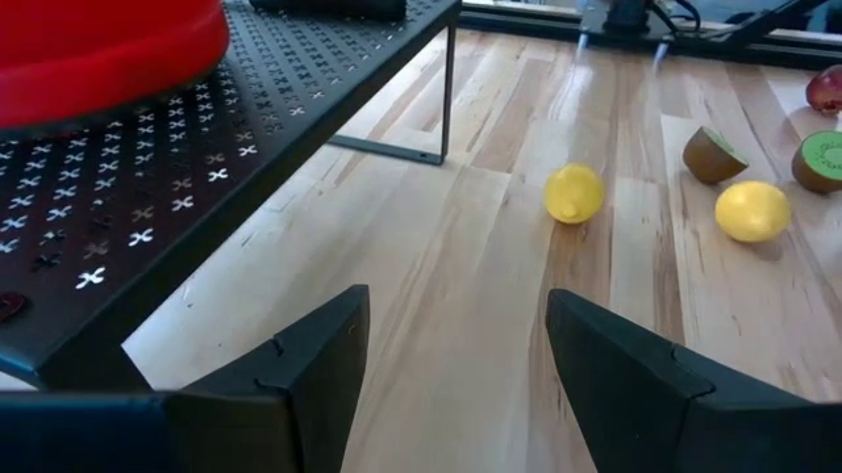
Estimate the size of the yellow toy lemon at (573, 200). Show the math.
True size ≈ 4.7 cm
Endpoints: (573, 163), (573, 224)
Size in the image = 224 - 163 = 61 px
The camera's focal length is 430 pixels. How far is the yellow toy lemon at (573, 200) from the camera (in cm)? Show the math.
Depth = focal length · true size / size in the image = 430 · 4.7 / 61 = 33.1 cm
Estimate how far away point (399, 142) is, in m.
0.41
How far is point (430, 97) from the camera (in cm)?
48.5
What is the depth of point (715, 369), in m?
0.07
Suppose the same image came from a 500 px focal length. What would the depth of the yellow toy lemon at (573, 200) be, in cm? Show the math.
Depth = focal length · true size / size in the image = 500 · 4.7 / 61 = 38.5 cm
